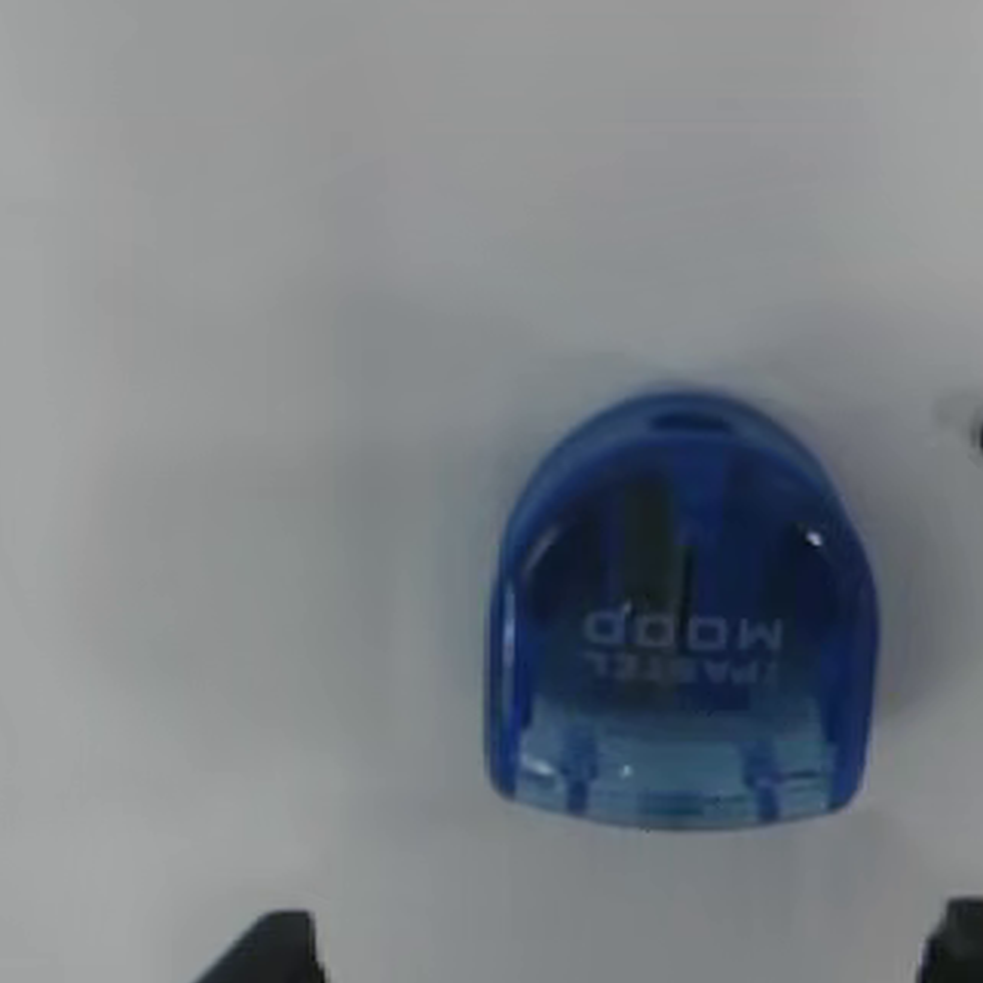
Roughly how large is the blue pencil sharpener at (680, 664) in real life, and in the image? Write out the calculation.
True size ~ 4.1 cm
Opposite edges: (671, 826), (696, 392)
Size in the image = sqrt((696 - 671)**2 + (826 - 392)**2) = 435 px
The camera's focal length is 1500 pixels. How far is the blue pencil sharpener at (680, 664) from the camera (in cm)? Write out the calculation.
Depth = focal length * true size / size in the image = 1500 * 4.1 / 435 = 14.1 cm
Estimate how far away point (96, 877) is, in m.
0.16
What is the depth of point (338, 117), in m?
0.14
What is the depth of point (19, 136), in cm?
13.8
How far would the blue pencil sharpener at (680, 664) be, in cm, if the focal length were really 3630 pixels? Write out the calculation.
Depth = focal length * true size / size in the image = 3630 * 4.1 / 435 = 34.2 cm
